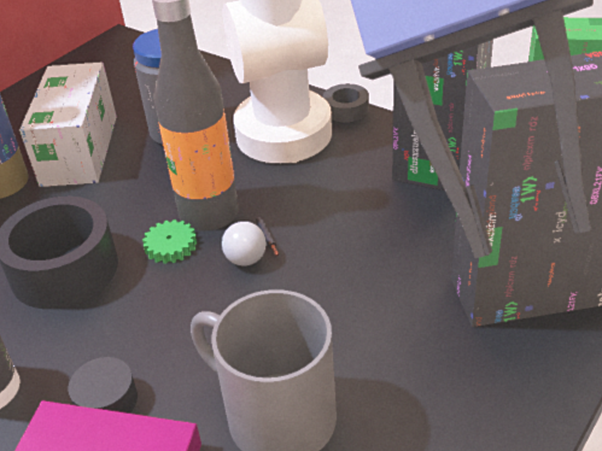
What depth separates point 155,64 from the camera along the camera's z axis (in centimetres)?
81.1

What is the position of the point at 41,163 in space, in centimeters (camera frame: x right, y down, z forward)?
(-26.9, -6.5, 82.2)

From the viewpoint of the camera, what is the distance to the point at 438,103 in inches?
28.78

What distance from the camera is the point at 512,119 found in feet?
1.731

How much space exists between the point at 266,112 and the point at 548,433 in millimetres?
423

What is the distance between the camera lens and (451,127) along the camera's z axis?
2.434 feet

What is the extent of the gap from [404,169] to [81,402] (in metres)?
0.383

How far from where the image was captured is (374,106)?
0.917m

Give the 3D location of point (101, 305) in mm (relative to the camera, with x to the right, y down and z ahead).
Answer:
(-176, 71, 704)

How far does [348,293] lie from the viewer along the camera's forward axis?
27.42 inches

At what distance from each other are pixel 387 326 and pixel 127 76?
0.527 metres

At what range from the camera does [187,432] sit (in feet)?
1.863

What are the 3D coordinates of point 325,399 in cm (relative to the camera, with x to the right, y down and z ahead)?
(1.7, 12.0, 55.4)

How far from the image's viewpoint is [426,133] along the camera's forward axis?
1.236ft

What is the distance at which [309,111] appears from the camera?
0.853 metres
